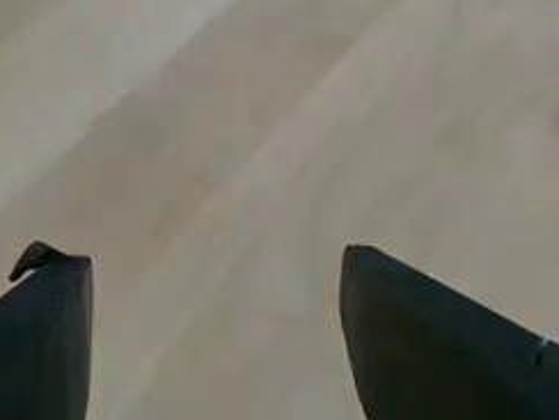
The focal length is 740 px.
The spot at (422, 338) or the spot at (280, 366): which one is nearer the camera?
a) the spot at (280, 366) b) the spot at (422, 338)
b
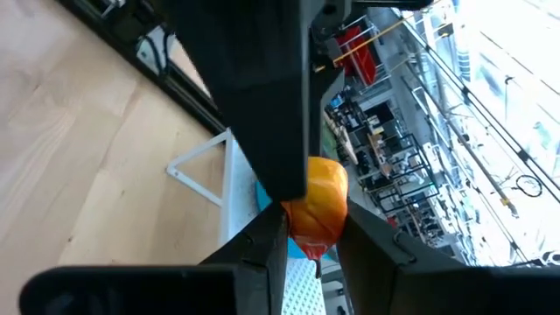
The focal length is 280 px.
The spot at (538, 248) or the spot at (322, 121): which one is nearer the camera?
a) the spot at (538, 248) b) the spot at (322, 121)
b
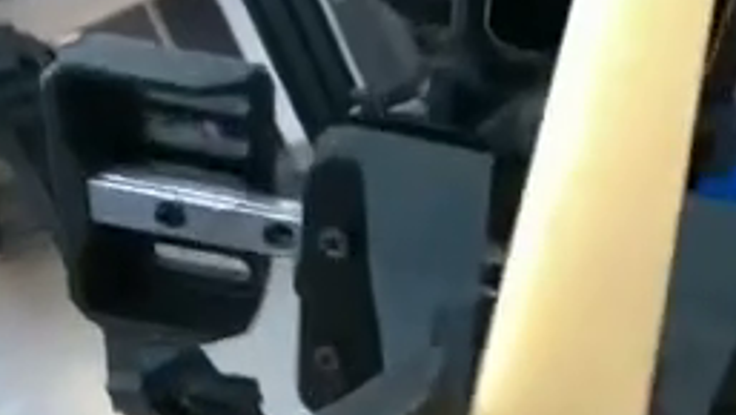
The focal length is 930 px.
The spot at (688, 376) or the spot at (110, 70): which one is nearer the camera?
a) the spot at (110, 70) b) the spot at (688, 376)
b
